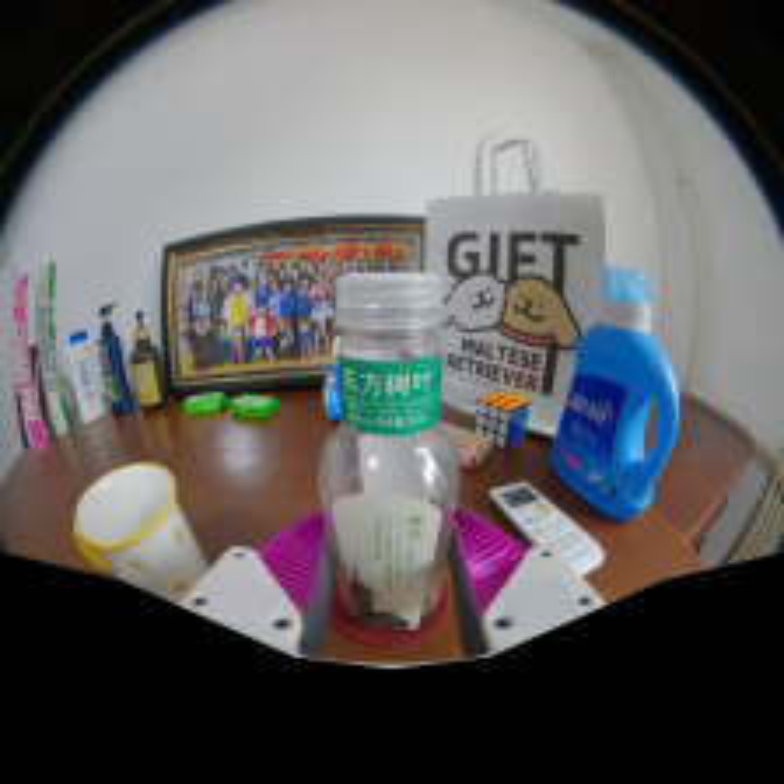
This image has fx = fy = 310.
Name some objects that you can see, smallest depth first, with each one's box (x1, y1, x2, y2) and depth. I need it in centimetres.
1. blue detergent bottle: [550, 266, 679, 522], 21.5 cm
2. white remote control: [490, 483, 606, 574], 23.6 cm
3. white gift bag: [427, 133, 606, 434], 36.3 cm
4. rubik's cube: [476, 392, 528, 448], 36.4 cm
5. brown pump bottle: [130, 312, 168, 410], 45.7 cm
6. green packet: [228, 396, 276, 416], 47.0 cm
7. green packet: [182, 392, 228, 413], 48.6 cm
8. framed group photo: [161, 217, 424, 396], 54.6 cm

